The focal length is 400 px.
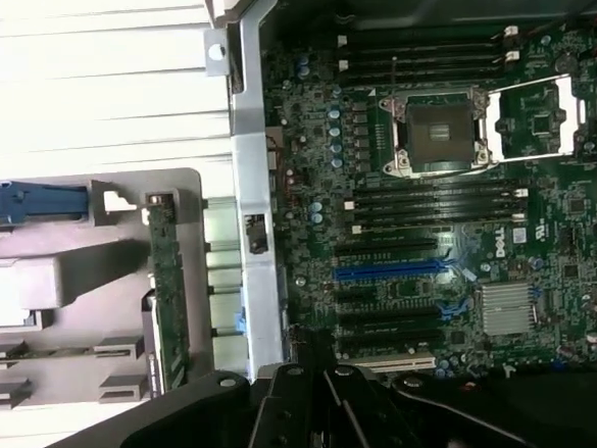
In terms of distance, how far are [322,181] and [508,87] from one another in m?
0.167

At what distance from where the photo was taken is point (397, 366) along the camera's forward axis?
0.347 metres

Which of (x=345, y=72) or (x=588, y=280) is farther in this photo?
(x=588, y=280)

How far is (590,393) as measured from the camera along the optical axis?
0.326 m

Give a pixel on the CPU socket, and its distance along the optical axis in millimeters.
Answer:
(438,131), 349 millimeters

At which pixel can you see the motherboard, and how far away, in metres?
(423,230), 0.354 metres

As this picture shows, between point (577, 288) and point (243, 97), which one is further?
point (577, 288)

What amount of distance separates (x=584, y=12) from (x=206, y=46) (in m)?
0.330

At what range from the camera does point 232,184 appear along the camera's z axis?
0.361 m

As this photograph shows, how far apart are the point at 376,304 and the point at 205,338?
157mm

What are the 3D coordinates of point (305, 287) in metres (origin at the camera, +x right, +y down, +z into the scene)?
(0.006, 0.055, 0.353)

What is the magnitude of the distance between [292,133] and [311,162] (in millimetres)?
30

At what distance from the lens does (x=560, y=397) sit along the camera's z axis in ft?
1.049

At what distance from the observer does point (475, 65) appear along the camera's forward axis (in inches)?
13.68

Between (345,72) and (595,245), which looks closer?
(345,72)

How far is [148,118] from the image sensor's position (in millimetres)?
356

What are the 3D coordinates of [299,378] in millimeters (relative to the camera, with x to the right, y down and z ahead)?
(0, 40, 103)

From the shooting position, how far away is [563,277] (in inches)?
14.27

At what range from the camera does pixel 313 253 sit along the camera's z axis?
35.1 cm

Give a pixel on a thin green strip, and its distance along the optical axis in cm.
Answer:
(168, 300), 30.2 cm
